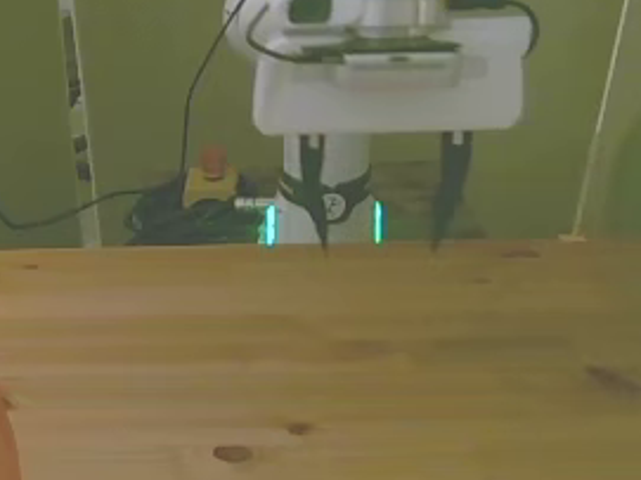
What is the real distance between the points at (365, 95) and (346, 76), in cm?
2.0
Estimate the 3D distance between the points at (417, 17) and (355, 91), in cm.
7.1
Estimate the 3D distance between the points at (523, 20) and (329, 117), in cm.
15.6
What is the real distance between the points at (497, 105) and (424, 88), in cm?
5.7
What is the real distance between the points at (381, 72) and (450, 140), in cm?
7.8
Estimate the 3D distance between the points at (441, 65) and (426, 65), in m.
0.010
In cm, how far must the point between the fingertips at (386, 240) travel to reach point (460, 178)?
7.7
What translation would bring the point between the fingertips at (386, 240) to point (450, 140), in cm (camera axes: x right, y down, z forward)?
3.9, -7.3, -5.0
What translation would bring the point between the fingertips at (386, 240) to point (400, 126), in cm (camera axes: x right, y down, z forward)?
-0.2, -8.2, -5.9
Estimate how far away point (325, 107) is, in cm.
69.6
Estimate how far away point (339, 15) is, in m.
0.651
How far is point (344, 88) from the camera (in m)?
0.689
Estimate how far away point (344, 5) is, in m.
0.647
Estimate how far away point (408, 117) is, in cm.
69.4
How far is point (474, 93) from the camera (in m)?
0.683
